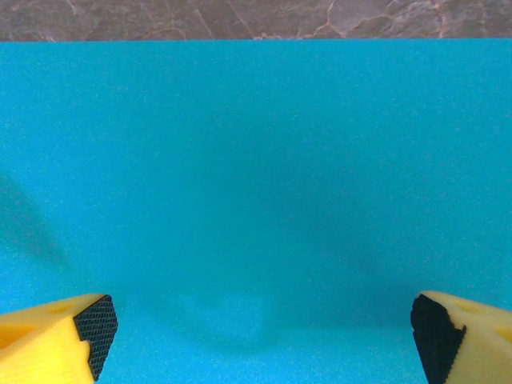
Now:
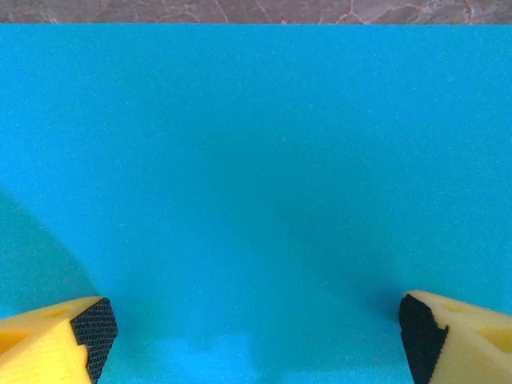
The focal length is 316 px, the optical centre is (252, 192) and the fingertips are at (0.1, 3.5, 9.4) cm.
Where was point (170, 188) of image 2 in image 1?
[167, 190]
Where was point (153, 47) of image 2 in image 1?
[144, 61]
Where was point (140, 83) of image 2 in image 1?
[137, 95]
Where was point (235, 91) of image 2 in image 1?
[225, 101]
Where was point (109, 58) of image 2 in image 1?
[106, 73]
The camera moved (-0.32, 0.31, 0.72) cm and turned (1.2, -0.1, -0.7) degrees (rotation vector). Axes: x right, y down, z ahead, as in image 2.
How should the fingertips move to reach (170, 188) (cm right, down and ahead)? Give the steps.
Same point in image 1: (167, 190)
Lens distortion: small
Without the rotation = (167, 190) rotated by (-1.2, 0.1, 0.7) degrees = (168, 196)
Shift in y = 196 - 188 = 8 px, too small to triangulate
Depth by eye ≈ 9.1 cm
Right of the camera = (x - centre x) * depth / focal length = (170 - 252) * 9.1 / 316 = -2.4 cm
Down from the camera = (y - centre y) * depth / focal length = (188 - 192) * 9.1 / 316 = -0.1 cm
Offset = (right, down, depth) - fingertips = (-2.4, -0.1, 9.1) - (0.1, 3.5, 9.4) = (-2.5, -3.6, -0.3) cm
Is that point where the fingertips would close? no
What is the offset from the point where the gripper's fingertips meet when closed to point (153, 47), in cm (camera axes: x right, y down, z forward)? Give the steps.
Same point in image 1: (144, 61)
Lens distortion: small
Without the rotation = (144, 61) rotated by (-1.2, 0.1, 0.7) degrees = (147, 67)
Shift in y = 67 - 47 = 20 px
Pixels from centre = 67 - 192 = -125 px
Depth = (focal length * move down - pixels from centre * move ahead) / shift = (316 * 0.31 - (-125) * 0.72) / 20 = (97.96 - (-90)) / 20 = 187.96 / 20 = 9.4 cm
Right of the camera = (x - centre x) * depth / focal length = (153 - 252) * 9.4 / 316 = -2.9 cm
Down from the camera = (y - centre y) * depth / focal length = (47 - 192) * 9.4 / 316 = -4.3 cm
Offset = (right, down, depth) - fingertips = (-2.9, -4.3, 9.4) - (0.1, 3.5, 9.4) = (-3.0, -7.8, 0.0) cm
Is that point where the fingertips would close? no
